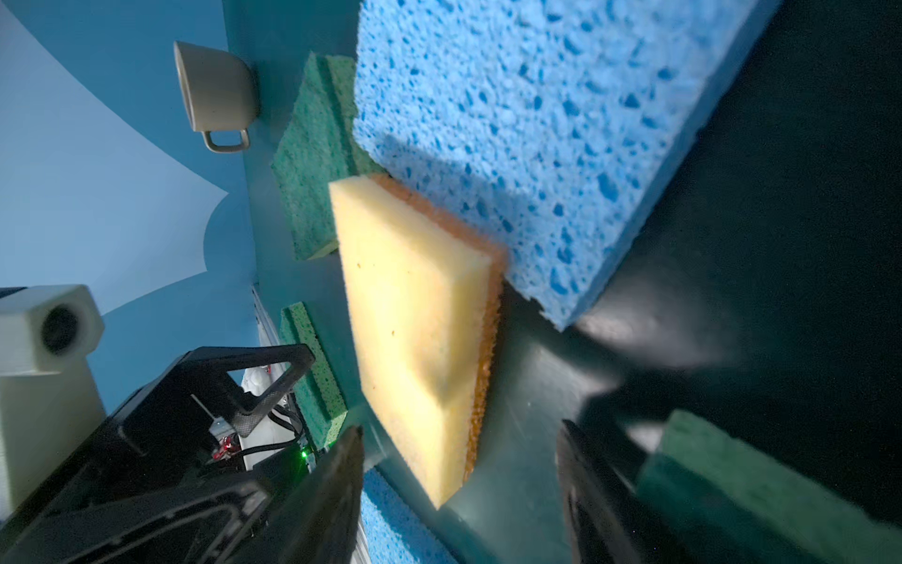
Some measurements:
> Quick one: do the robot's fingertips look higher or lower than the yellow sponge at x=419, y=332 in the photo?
lower
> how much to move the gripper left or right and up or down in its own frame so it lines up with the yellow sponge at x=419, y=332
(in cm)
1.0 cm to the left, 2.9 cm up
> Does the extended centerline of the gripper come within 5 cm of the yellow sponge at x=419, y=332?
yes
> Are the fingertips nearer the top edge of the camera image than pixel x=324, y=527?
yes
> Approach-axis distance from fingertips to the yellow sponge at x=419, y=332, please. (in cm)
about 1.5 cm
